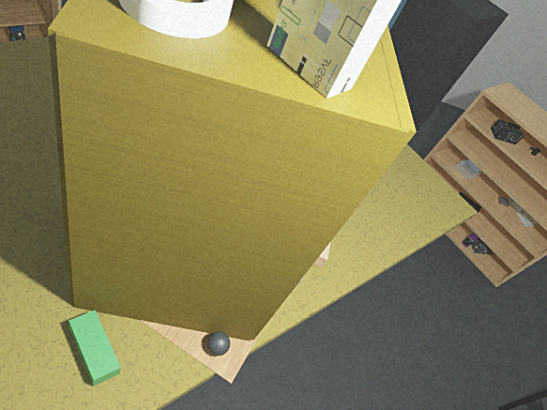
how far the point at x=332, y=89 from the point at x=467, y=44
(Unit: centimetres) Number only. 153.4
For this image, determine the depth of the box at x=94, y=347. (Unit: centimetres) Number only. 68.5
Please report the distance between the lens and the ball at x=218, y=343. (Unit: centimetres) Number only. 75.4
